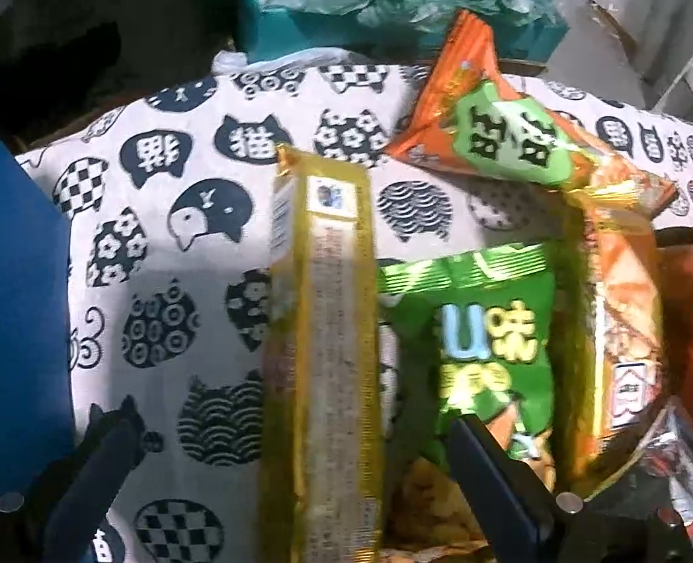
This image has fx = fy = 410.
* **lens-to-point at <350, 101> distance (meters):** 0.207
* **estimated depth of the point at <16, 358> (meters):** 0.107
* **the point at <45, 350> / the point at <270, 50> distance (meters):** 0.273
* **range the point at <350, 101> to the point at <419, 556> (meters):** 0.215
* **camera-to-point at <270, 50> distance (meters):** 0.285
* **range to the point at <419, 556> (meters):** 0.117
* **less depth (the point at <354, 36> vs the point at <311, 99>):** point at <311, 99>
